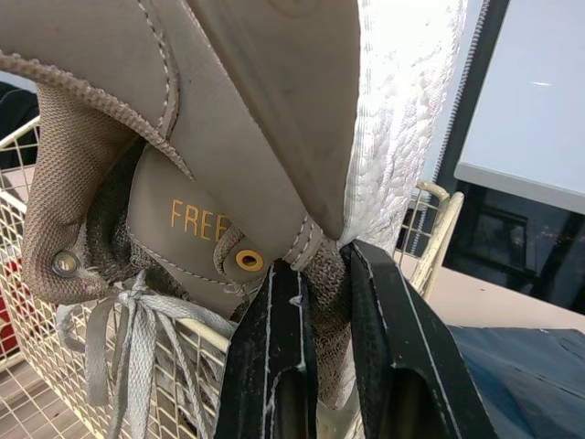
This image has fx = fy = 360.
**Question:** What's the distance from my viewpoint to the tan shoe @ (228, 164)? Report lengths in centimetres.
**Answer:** 6.7

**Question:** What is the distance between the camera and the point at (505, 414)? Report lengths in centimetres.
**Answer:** 26.7

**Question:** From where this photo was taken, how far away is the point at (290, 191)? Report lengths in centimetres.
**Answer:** 7.1

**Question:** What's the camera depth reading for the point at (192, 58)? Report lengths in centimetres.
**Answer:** 6.1

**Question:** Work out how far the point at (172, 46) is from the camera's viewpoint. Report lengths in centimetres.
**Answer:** 6.0

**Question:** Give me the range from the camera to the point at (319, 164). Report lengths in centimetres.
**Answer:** 7.6

